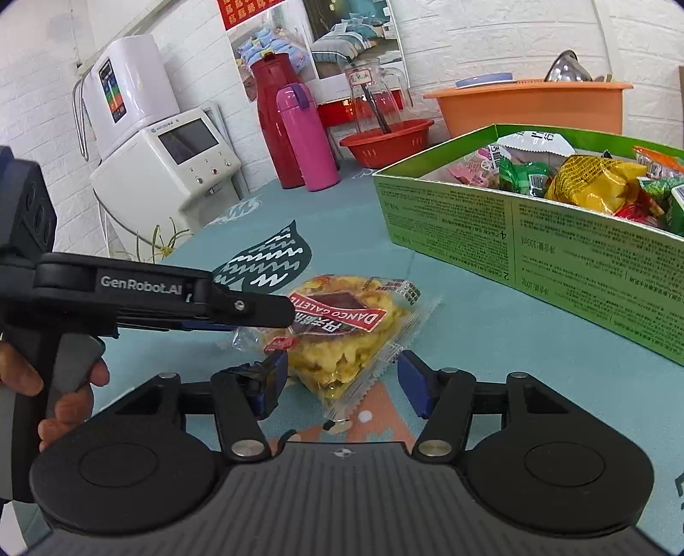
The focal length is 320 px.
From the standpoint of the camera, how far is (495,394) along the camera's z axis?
0.267ft

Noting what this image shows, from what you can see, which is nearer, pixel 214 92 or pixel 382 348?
pixel 382 348

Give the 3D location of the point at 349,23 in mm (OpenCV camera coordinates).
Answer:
(9, -530, 502)

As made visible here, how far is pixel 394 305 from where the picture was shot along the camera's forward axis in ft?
0.51

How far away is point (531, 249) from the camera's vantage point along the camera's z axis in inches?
6.52

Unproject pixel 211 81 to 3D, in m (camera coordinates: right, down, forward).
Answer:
(-0.365, -0.539, 0.690)

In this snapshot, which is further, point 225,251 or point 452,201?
point 225,251

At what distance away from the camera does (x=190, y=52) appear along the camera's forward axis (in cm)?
64.5

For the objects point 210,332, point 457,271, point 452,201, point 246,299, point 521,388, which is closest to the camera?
point 521,388

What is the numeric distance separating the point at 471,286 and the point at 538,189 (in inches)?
3.68

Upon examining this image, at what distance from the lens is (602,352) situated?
0.13 meters

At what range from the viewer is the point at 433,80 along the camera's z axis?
21.54 inches

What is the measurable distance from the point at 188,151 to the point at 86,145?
50.2 cm

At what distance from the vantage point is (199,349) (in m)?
0.25

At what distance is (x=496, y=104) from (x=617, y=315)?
12.64 inches

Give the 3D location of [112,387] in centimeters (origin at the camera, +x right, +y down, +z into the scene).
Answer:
(-23.1, 10.7, 24.0)

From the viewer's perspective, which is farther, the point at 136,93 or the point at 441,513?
the point at 136,93

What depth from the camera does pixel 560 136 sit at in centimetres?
22.0

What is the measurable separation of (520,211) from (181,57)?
96.8 cm

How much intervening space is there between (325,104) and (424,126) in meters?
0.26

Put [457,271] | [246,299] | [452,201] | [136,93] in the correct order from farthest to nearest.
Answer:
[136,93] → [457,271] → [452,201] → [246,299]

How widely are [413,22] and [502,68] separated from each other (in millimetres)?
202

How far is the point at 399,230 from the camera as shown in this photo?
0.917 ft
